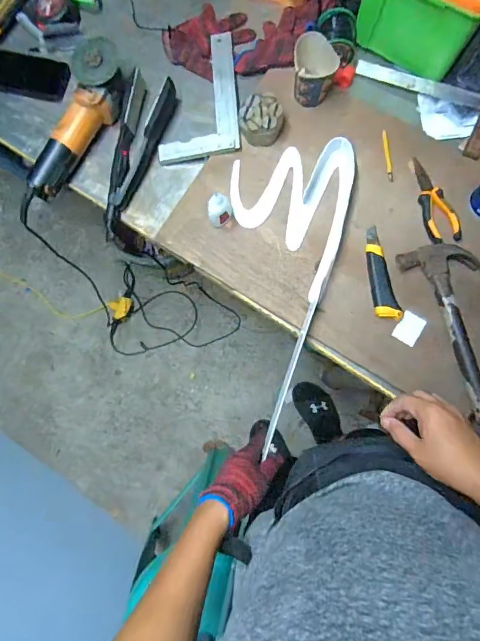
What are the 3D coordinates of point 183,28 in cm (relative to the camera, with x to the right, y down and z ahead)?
(-11.0, -56.6, 80.5)

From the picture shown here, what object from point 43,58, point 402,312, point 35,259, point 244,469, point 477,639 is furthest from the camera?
point 35,259

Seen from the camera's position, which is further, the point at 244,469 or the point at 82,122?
the point at 82,122

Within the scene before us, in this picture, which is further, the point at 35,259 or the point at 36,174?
the point at 35,259

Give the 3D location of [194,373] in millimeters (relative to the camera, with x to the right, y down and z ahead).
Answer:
(-161, 187, 1458)

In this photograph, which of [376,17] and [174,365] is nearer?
[376,17]

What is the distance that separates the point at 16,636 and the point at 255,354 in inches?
42.87

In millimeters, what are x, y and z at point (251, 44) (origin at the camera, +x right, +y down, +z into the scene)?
(22, -528, 793)

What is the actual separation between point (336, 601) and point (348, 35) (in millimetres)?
865

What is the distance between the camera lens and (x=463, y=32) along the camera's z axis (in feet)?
2.179

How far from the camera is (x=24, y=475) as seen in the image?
1381mm

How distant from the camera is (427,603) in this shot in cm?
28.3

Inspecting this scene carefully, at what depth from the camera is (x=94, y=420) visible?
141.6 centimetres

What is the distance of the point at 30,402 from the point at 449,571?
1.429 m

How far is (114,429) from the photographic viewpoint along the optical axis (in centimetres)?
136.5

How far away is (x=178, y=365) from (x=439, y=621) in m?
1.247

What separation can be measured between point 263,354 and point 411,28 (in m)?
1.005

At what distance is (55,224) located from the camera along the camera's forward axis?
1.483 m

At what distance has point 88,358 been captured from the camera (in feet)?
4.761

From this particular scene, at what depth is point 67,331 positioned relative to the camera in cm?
145.2

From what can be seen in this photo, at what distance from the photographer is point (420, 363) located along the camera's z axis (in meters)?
0.659

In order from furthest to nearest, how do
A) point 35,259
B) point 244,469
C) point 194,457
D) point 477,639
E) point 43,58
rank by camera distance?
point 35,259
point 194,457
point 43,58
point 244,469
point 477,639

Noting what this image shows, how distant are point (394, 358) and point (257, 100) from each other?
0.492m
